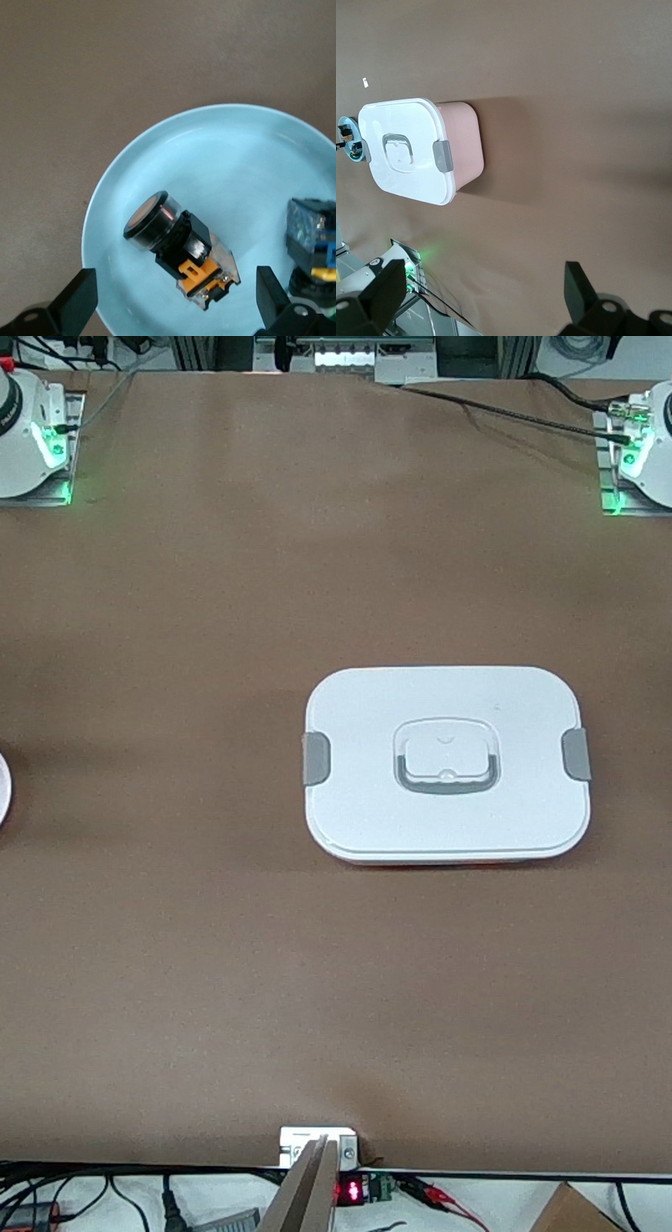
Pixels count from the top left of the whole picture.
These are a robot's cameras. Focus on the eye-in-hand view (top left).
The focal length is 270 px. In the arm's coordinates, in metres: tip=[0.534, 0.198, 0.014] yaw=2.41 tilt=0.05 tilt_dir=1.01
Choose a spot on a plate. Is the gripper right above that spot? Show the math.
Plate: pixel (234, 160)
Going straight down, the gripper lands at: (177, 273)
Error right in the picture ~ 0.038 m
Error up in the picture ~ 0.065 m
Picture right, in the arm's axes = (cos(yaw), sin(yaw)) = (cos(2.41), sin(2.41)) = (-0.744, 0.668)
Picture up, in the arm's axes = (-sin(yaw), cos(yaw)) = (-0.668, -0.744)
Move = error right * picture right + error up * picture up = 0.038 * (-0.744, 0.668) + 0.065 * (-0.668, -0.744) = (-0.072, -0.023) m
Target = tip + move = (0.534, 0.198) + (-0.072, -0.023) = (0.462, 0.175) m
Length of the move = sqrt((-0.072)**2 + (-0.023)**2) = 0.076 m
Lined up (within 0.02 m)? 0.076 >= 0.02, so no
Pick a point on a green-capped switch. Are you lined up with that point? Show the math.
Green-capped switch: pixel (325, 246)
Going straight down, the gripper lands at: (177, 273)
Error right in the picture ~ 0.085 m
Error up in the picture ~ 0.019 m
Picture right, in the arm's axes = (cos(yaw), sin(yaw)) = (cos(2.41), sin(2.41)) = (-0.744, 0.668)
Picture up, in the arm's axes = (-sin(yaw), cos(yaw)) = (-0.668, -0.744)
Move = error right * picture right + error up * picture up = 0.085 * (-0.744, 0.668) + 0.019 * (-0.668, -0.744) = (-0.076, 0.043) m
Target = tip + move = (0.534, 0.198) + (-0.076, 0.043) = (0.458, 0.241) m
Length of the move = sqrt((-0.076)**2 + 0.043**2) = 0.087 m
Lined up (within 0.02 m)? 0.087 >= 0.02, so no
